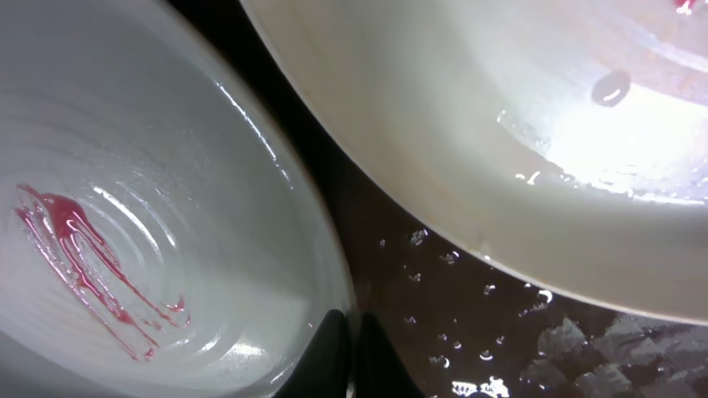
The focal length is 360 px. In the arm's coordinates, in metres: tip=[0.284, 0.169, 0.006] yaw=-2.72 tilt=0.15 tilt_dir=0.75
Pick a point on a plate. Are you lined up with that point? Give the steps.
Plate: pixel (512, 108)
Going straight down, the gripper lands at: (357, 292)
Offset right in the image ≈ 0.034 m
Offset up in the image ≈ 0.056 m
Image right, in the arm's axes = (cos(yaw), sin(yaw)) = (cos(-2.72), sin(-2.72)) = (-0.912, -0.409)
Image up, in the arm's axes = (-sin(yaw), cos(yaw)) = (0.409, -0.912)
Move = offset right × image right + offset up × image up = 0.034 × (-0.912, -0.409) + 0.056 × (0.409, -0.912) = (-0.008, -0.065) m
Goal = tip + move = (0.284, 0.169) + (-0.008, -0.065) = (0.276, 0.104) m
Distance to move = √((-0.008)² + (-0.065)²) = 0.065 m
Lined up (within 0.02 m)? 0.065 ≥ 0.02, so no
